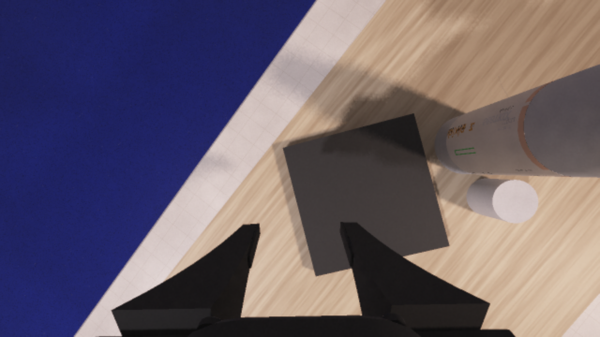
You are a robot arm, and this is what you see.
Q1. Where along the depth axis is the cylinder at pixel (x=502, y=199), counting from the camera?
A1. About 0.140 m.

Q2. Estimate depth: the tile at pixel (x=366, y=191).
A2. About 0.161 m.

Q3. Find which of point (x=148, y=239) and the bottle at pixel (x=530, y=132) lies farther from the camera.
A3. Point (x=148, y=239).

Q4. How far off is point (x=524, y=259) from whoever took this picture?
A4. About 0.162 m.

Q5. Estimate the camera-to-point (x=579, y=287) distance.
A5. About 0.160 m.

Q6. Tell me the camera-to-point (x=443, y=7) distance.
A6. About 0.167 m.

